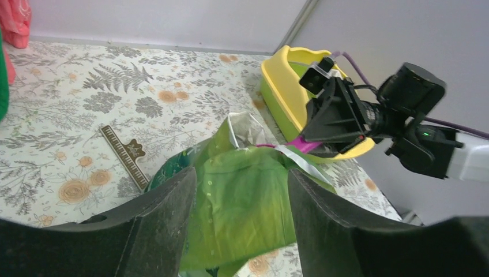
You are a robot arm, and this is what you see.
fingertips to the green bag at <243, 196>, forward component along the gripper's pointing direction only? A rough figure will do. Say it as you would aloud. One inch.
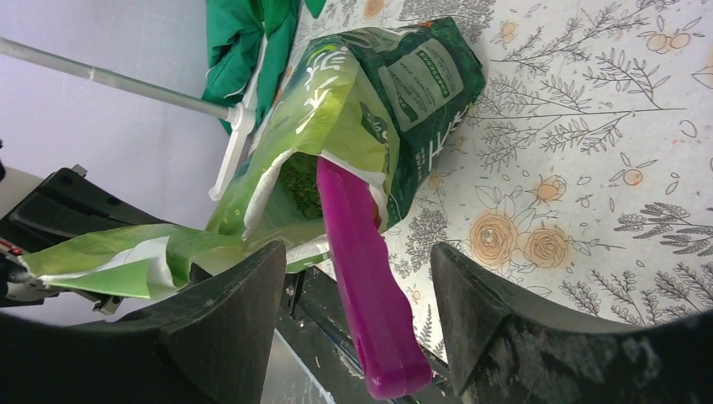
fingertips to the purple scoop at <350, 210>, forward component along the gripper's pointing direction only? A rough figure will do. Say it as you would aloud. One inch.
